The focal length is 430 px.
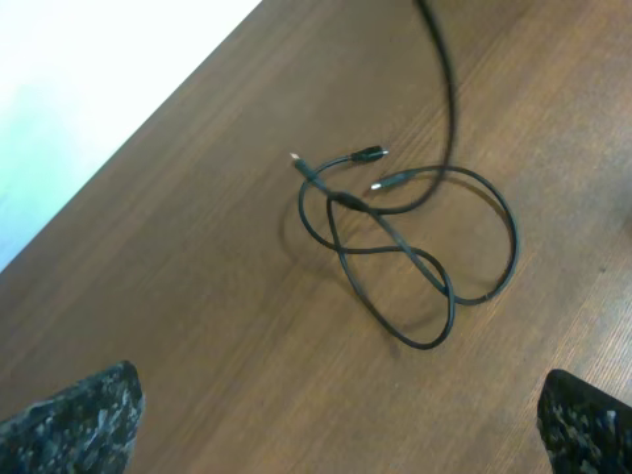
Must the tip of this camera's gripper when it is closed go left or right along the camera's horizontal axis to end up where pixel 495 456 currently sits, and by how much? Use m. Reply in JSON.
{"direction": "right", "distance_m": 0.148}

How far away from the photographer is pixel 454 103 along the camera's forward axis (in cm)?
52.7

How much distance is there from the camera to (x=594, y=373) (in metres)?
0.354

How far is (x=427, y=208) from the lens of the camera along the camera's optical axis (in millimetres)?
475

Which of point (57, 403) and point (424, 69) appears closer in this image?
point (57, 403)

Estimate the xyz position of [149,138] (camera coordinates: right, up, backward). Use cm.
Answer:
(-25.4, 15.1, -67.6)

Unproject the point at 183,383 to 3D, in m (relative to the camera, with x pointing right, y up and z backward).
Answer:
(-0.143, -0.160, -0.476)

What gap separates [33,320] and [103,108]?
30.8 cm

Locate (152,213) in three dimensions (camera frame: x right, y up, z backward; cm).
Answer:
(-22.3, 3.2, -60.4)

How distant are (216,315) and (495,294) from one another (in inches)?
12.08

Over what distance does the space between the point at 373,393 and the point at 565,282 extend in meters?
0.214

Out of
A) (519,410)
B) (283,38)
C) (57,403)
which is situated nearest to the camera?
(57,403)

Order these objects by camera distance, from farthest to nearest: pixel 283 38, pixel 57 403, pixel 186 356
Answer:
pixel 283 38 > pixel 186 356 > pixel 57 403

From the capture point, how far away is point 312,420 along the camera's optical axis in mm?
415

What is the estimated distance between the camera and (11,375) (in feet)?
1.824

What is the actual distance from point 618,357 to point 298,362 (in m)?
0.299

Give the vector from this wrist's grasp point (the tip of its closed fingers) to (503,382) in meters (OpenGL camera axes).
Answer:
(0.164, -0.098, -0.280)

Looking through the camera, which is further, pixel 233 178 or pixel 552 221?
pixel 233 178

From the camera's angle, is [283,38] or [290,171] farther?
[283,38]

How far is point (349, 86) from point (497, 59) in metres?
0.197

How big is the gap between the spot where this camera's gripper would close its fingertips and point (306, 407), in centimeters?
35.4

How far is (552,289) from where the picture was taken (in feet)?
1.297

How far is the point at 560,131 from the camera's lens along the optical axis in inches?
18.28

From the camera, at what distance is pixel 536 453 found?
34.4cm

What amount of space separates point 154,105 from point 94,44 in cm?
12.5

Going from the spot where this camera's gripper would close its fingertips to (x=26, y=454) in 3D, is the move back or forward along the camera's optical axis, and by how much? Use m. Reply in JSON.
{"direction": "back", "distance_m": 0.031}

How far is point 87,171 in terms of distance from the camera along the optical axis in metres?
0.672
